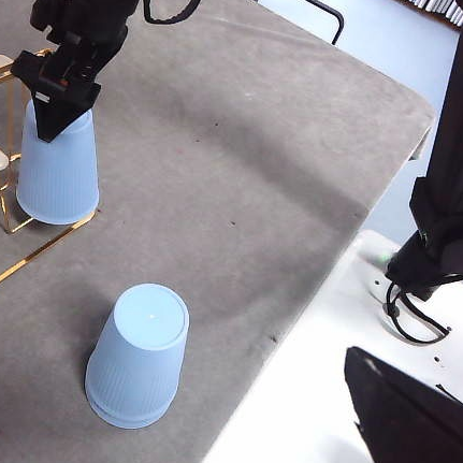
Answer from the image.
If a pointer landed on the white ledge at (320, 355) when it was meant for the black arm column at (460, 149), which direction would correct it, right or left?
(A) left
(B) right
(B) right
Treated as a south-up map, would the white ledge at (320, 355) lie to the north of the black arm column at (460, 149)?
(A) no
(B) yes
(B) yes
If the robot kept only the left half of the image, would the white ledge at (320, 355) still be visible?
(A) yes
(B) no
(B) no
